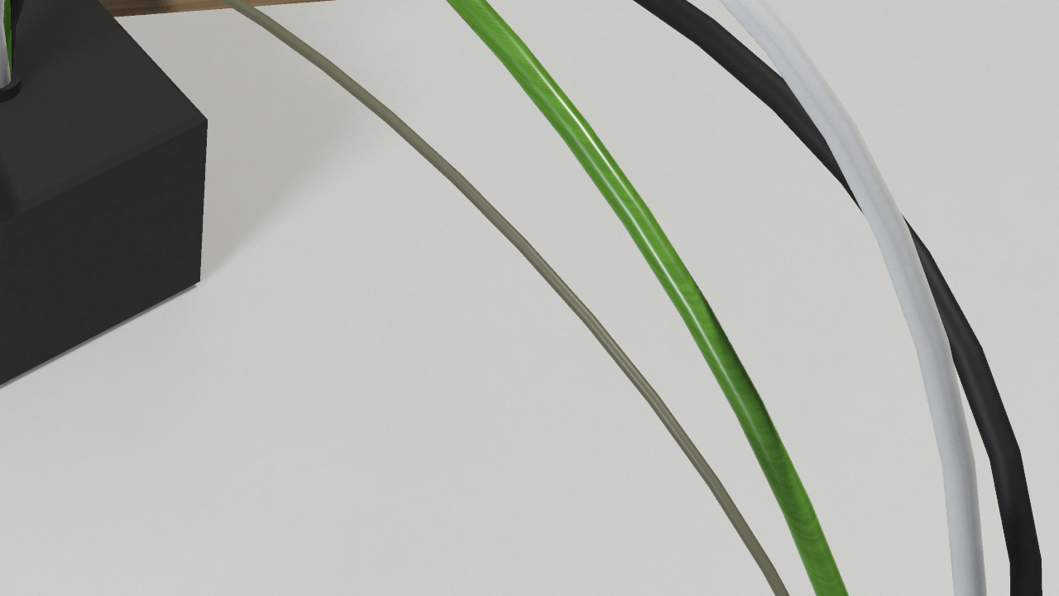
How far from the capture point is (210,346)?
1436mm

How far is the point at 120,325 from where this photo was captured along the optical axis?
1438 mm

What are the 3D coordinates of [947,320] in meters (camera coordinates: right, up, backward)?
(0.098, -0.005, -1.106)

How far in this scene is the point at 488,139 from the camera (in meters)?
1.500

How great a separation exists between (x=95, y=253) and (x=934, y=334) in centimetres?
40.6

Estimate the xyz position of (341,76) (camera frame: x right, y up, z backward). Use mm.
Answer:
(-47, 56, -1183)

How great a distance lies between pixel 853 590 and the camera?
55.03 inches

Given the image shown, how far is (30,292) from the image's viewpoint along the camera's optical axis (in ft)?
4.573

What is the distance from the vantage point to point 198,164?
1.405 m

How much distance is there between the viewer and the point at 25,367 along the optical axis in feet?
4.657

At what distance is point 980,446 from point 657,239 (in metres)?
0.307

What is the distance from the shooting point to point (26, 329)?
140.6 centimetres

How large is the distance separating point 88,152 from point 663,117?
0.720 feet

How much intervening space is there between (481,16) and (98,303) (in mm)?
282

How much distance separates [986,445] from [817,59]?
0.445m

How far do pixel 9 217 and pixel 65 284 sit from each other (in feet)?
0.156

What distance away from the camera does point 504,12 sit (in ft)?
5.039

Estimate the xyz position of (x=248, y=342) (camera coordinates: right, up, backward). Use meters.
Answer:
(-0.086, -0.014, -1.439)
